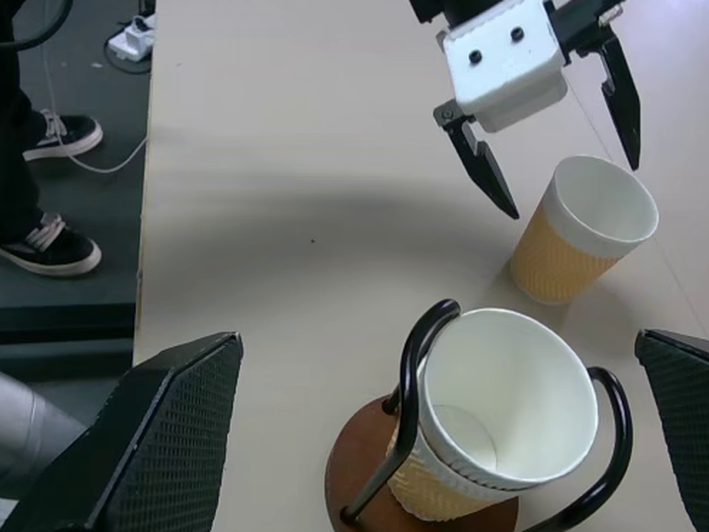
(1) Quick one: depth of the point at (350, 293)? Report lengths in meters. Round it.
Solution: 0.37 meters from the camera.
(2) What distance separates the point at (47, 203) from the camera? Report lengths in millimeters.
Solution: It's roughly 1215 millimeters from the lens.
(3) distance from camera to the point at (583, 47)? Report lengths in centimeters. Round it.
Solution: It's roughly 27 centimeters from the lens.
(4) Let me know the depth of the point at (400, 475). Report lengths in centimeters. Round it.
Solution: Its depth is about 26 centimeters.
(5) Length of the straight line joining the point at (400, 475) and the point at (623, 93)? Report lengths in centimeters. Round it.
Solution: Approximately 23 centimeters.
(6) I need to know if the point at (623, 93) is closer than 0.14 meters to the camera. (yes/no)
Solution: No.
